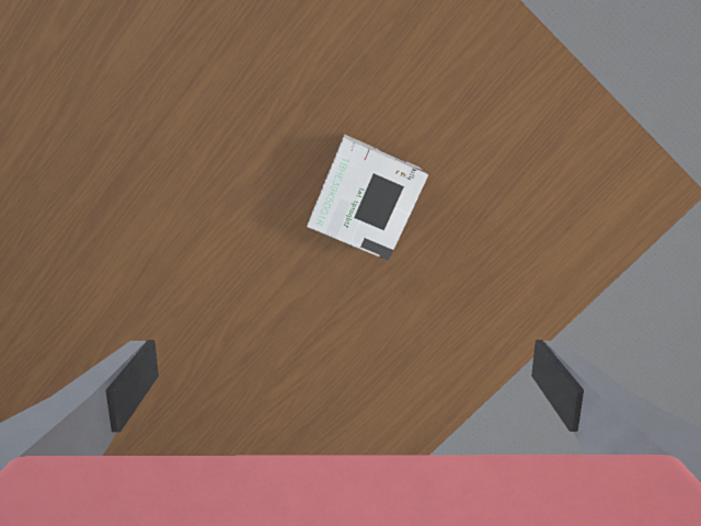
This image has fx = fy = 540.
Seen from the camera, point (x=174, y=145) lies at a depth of 0.437 m.
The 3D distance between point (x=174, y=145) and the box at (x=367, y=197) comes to 0.169 m.
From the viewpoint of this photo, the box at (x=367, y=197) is 0.393 m away.
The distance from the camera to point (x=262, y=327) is 0.481 m.
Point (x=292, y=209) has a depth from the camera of 0.452 m.
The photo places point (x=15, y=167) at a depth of 0.442 m.
